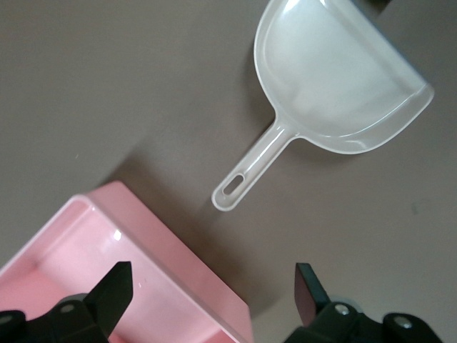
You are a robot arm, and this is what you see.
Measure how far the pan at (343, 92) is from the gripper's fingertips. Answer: 12.3 inches
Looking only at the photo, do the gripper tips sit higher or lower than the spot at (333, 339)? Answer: higher
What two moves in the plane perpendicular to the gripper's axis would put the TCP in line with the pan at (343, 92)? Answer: right: 6.3 inches, up: 6.0 inches
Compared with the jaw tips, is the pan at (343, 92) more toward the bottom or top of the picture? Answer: top
